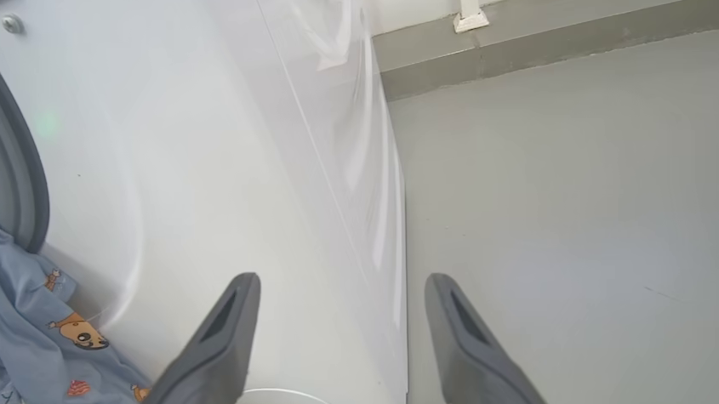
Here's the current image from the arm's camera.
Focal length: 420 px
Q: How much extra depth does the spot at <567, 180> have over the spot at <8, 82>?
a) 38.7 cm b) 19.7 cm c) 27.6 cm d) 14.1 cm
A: a
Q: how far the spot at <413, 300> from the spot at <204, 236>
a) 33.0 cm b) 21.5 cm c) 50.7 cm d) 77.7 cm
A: a
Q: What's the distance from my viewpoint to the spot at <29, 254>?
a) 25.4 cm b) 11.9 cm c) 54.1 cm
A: a
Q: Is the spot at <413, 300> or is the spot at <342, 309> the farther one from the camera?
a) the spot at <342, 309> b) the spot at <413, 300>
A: b
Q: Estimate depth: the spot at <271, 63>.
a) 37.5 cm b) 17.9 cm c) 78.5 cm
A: b
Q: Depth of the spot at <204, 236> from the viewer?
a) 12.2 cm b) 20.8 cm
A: b
